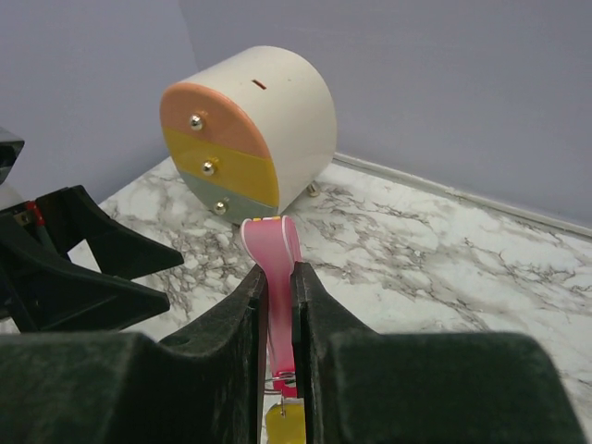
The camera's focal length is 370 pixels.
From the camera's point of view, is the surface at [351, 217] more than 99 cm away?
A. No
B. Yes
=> A.
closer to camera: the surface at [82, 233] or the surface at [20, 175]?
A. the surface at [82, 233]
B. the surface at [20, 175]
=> A.
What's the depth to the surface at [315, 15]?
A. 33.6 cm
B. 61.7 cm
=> B.
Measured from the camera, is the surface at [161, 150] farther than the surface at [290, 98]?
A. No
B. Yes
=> B.
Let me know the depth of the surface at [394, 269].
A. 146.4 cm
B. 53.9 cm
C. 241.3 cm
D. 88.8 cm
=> B.
